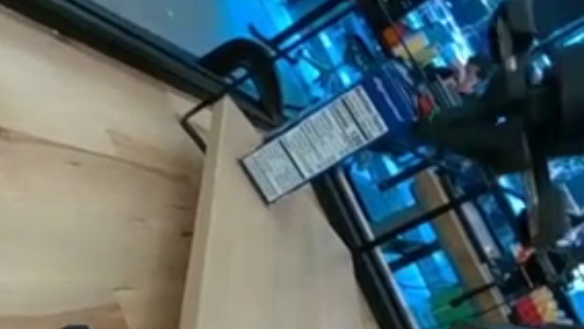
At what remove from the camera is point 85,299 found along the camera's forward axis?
33.9cm

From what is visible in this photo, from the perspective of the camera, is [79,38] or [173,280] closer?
[173,280]

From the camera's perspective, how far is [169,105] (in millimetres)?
576

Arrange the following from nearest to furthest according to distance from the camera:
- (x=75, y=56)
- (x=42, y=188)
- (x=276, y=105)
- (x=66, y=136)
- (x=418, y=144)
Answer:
(x=42, y=188) < (x=66, y=136) < (x=75, y=56) < (x=418, y=144) < (x=276, y=105)

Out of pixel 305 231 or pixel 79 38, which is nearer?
pixel 79 38

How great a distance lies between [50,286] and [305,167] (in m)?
0.221

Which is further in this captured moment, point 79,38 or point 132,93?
point 132,93

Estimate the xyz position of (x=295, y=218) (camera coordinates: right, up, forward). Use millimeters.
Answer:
(1, -45, 543)

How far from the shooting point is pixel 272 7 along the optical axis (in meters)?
4.464

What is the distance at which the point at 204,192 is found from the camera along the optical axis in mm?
430

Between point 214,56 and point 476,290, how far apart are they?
1.452 m

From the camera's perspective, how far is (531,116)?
1.617 feet

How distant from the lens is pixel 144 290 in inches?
15.50

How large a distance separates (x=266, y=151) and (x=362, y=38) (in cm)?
375.0

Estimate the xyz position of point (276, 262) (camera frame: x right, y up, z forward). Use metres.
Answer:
(-0.012, -0.068, 0.457)

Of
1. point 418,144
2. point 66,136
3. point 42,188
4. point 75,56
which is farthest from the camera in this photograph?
point 418,144

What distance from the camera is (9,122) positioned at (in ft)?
1.179

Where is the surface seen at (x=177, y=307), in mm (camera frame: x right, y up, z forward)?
(-74, -92, 418)

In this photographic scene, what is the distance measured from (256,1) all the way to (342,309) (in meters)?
4.126

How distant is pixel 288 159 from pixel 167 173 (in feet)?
0.312

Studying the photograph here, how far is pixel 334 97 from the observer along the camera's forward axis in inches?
19.05

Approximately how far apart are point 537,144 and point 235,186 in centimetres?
21.4

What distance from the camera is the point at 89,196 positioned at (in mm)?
395
